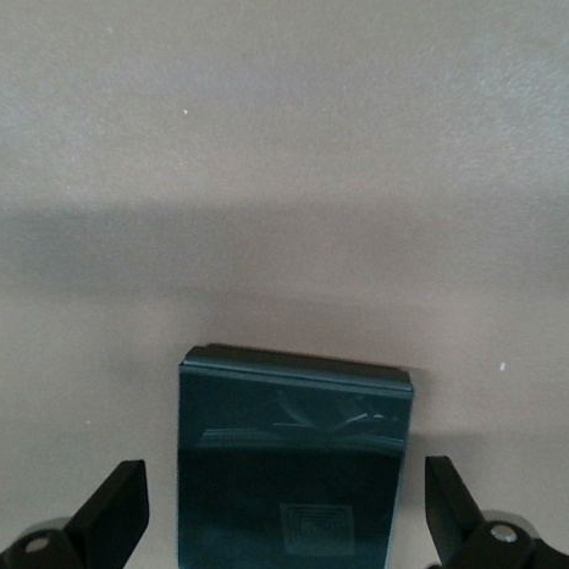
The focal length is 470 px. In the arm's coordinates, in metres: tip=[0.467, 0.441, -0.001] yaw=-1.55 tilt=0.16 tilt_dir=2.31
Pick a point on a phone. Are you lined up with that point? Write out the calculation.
Phone: at (291, 470)
Going straight down, the gripper lands at: (286, 466)
Error right in the image ≈ 0.005 m
Error up in the image ≈ 0.011 m
Image right, in the arm's axes = (cos(yaw), sin(yaw)) = (cos(-1.55), sin(-1.55)) = (0.021, -1.000)
Image up, in the arm's axes = (-sin(yaw), cos(yaw)) = (1.000, 0.021)
Move = error right × image right + error up × image up = 0.005 × (0.021, -1.000) + 0.011 × (1.000, 0.021) = (0.011, -0.005) m
Target = tip + move = (0.467, 0.441) + (0.011, -0.005) = (0.478, 0.436) m
Distance to move = √(0.011² + (-0.005)²) = 0.012 m
Lined up (within 0.02 m)? 0.012 < 0.02, so yes
